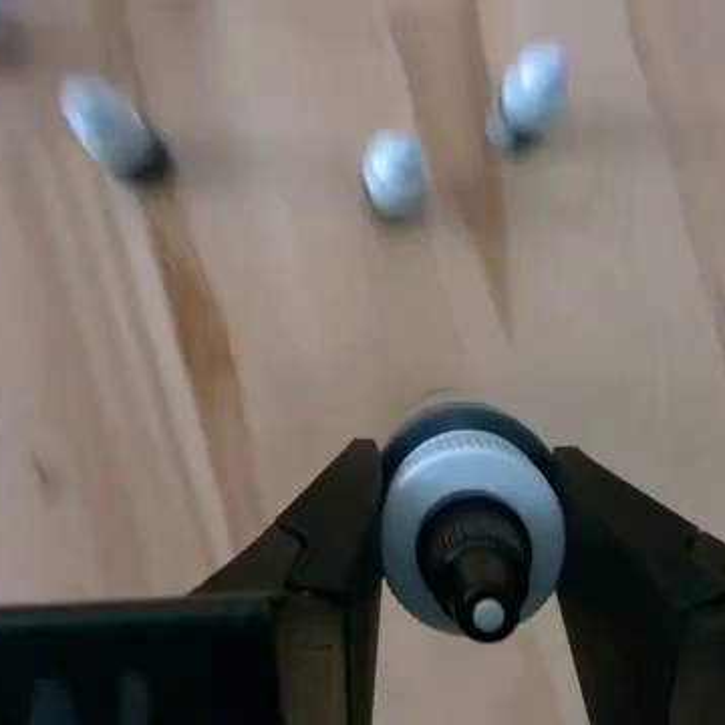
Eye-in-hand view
With the gripper opened to 8 mm, will the small bottle located at (530, 101) fit between the fingers? True or false?
False
